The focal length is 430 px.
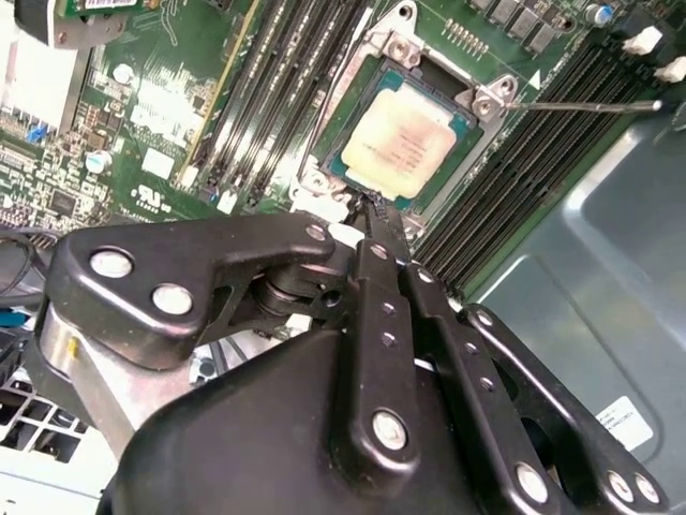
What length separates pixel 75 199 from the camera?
0.713 ft

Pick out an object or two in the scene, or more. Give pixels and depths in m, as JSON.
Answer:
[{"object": "cpu", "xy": [400, 143], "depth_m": 0.195}]

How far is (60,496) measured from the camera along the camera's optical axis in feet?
0.711

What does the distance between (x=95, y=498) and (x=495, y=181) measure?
263 mm

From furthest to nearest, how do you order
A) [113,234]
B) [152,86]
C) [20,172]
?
1. [20,172]
2. [152,86]
3. [113,234]

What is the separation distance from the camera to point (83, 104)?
192 millimetres

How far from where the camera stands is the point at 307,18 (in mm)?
174

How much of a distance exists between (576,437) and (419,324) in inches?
1.70

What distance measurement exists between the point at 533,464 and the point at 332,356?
0.131 feet

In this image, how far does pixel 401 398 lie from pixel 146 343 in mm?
43

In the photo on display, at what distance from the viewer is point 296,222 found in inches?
4.65

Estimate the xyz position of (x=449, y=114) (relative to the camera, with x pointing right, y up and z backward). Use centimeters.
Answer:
(4.9, 6.3, -19.1)

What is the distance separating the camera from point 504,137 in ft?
0.665

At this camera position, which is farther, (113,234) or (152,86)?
(152,86)

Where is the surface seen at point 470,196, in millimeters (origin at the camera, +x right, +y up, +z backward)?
(65, 29, -216)

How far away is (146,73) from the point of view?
7.32 inches

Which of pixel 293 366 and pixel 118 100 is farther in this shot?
pixel 118 100

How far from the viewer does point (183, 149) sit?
0.205 m
